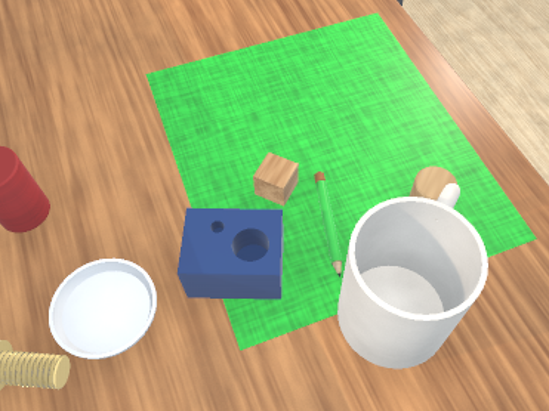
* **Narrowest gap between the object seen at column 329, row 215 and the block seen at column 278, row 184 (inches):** 0.5 inches
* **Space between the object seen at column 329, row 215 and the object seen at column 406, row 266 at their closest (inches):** 0.2 inches
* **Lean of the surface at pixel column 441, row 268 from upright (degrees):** 0 deg
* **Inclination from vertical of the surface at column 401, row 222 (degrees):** 0 deg
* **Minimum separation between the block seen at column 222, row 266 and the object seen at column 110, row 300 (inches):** 0.7 inches
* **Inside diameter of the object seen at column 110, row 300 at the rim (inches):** 2.5 inches
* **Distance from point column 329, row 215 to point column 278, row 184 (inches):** 1.7 inches
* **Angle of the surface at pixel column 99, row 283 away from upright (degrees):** 89 deg
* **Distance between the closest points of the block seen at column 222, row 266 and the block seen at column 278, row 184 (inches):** 1.0 inches
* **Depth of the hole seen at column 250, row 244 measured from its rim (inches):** 0.9 inches
